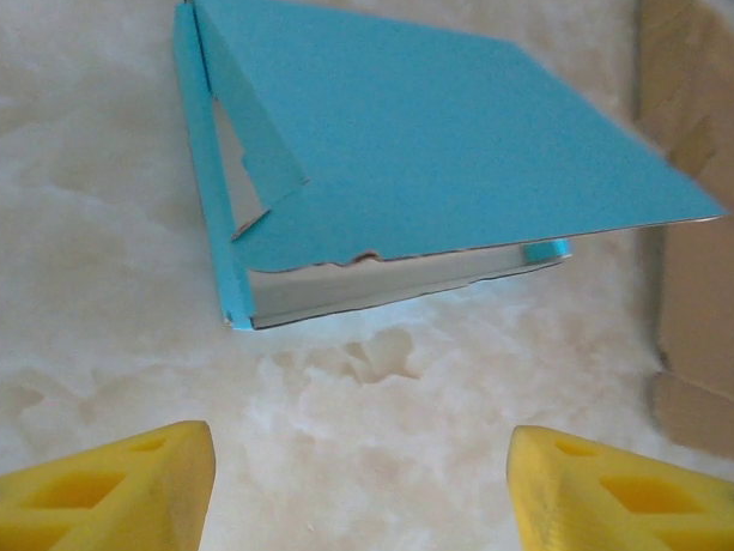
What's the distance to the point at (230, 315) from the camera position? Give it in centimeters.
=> Maybe 18.4 centimeters.
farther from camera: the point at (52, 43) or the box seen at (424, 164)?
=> The point at (52, 43), it's more distant.
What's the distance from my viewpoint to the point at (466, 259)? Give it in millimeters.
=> It's roughly 275 millimeters from the lens.
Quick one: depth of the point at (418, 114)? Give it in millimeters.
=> It's roughly 169 millimeters from the lens.
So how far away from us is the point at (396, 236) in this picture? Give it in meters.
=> Depth: 0.116 meters.
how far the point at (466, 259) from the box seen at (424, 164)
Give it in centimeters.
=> It comes to 13.8 centimeters.
